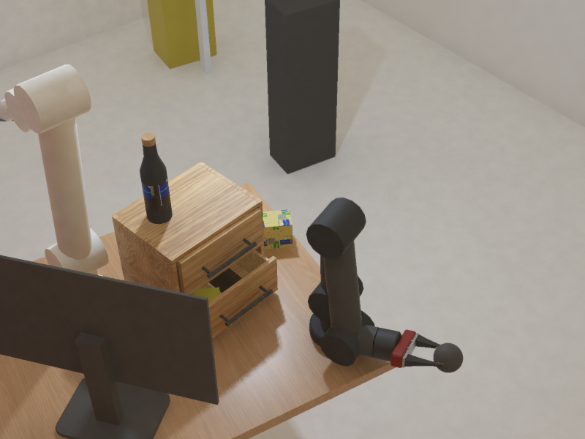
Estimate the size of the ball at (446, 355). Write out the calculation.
Real size ≈ 6.5 cm
Endpoints: (441, 344), (455, 371)
Size in the image = √((455 − 441)² + (371 − 344)²) = 30 px
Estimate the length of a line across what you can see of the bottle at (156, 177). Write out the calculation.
Real size ≈ 5.7 cm
Endpoints: (141, 180), (167, 176)
Size in the image = √((167 − 141)² + (180 − 176)²) = 26 px
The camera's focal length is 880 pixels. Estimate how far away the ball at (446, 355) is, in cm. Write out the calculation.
Depth = focal length × real size ÷ size in the image = 880 × 6.5 ÷ 30 = 190.7 cm
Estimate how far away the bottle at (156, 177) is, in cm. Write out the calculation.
Depth = focal length × real size ÷ size in the image = 880 × 5.7 ÷ 26 = 192.9 cm
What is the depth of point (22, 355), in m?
1.910
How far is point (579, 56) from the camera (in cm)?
401.0
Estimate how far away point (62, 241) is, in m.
2.029
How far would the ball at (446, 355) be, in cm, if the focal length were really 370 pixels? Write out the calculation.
Depth = focal length × real size ÷ size in the image = 370 × 6.5 ÷ 30 = 80.2 cm
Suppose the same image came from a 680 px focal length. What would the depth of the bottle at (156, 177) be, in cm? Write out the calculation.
Depth = focal length × real size ÷ size in the image = 680 × 5.7 ÷ 26 = 149.1 cm
